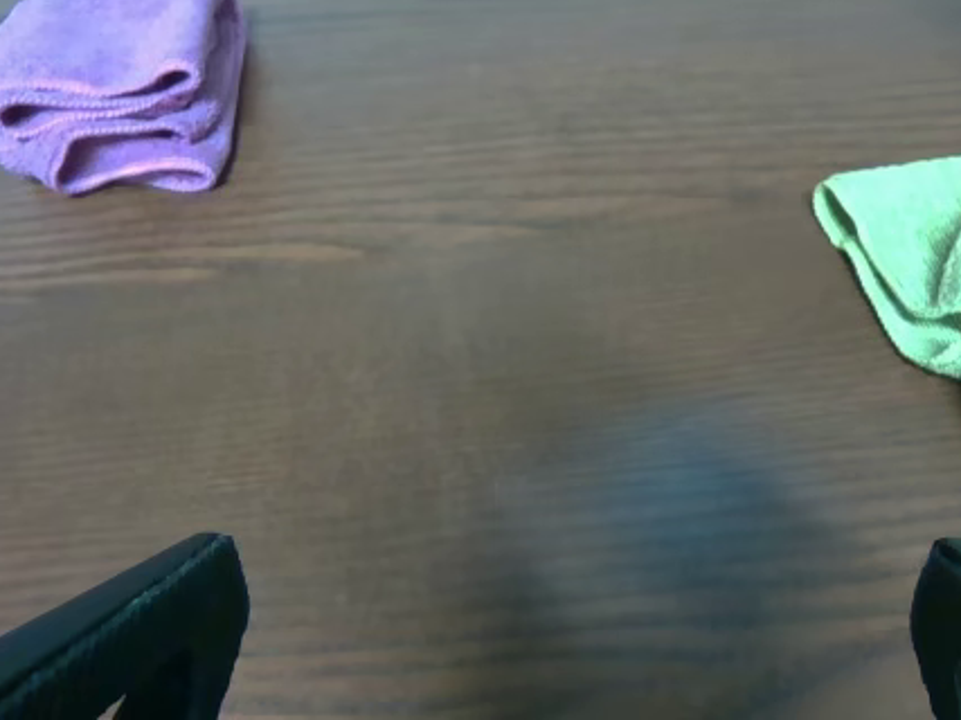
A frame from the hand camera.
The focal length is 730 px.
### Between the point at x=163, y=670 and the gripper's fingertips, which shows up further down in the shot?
The point at x=163, y=670 is further down in the shot.

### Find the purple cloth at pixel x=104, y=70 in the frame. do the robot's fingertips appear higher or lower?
The robot's fingertips are lower in the frame.

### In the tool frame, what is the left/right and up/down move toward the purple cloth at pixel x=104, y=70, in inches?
Shift 8.5 inches to the left and 1.1 inches up.

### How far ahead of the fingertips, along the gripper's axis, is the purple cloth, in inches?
Something like 10.9 inches.

